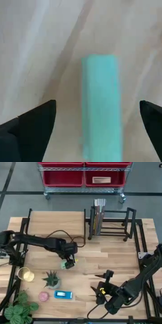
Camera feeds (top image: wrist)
Tell me the along-axis distance from the gripper's tips to the stapler at (100, 105).
Answer: 52mm
how far left-right is the stapler at (100, 105) relative to the hand
Answer: right: 7mm
